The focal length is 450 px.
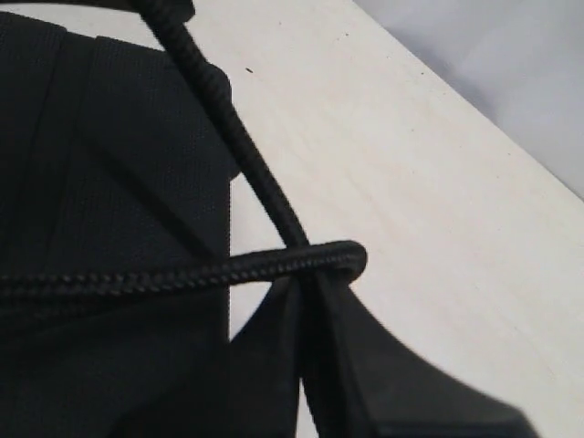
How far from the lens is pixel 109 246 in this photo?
0.487ft

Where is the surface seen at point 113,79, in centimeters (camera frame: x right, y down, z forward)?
(-7.1, -4.8, 18.1)

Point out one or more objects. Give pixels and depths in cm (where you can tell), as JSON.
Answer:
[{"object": "case", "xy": [92, 182], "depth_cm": 15.7}, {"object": "cord", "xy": [229, 268]}]

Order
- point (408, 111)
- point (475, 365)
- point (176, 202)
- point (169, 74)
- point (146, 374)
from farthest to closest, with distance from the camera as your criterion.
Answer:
1. point (408, 111)
2. point (475, 365)
3. point (169, 74)
4. point (176, 202)
5. point (146, 374)

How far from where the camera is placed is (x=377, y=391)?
6.4cm

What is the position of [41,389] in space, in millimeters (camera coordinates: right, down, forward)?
(-69, 52, 125)

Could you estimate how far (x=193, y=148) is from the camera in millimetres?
180

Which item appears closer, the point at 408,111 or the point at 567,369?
the point at 567,369

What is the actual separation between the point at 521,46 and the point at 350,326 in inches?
13.21

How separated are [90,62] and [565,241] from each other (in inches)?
13.68

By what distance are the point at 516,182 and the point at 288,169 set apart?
20.0 cm

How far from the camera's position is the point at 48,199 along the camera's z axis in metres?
0.148

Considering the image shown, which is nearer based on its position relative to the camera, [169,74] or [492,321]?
[169,74]

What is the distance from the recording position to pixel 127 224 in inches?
6.08

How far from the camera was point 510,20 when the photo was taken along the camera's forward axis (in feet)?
1.113

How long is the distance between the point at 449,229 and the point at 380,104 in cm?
10.6

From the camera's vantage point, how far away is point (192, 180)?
17.3cm

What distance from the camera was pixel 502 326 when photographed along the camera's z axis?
11.19 inches
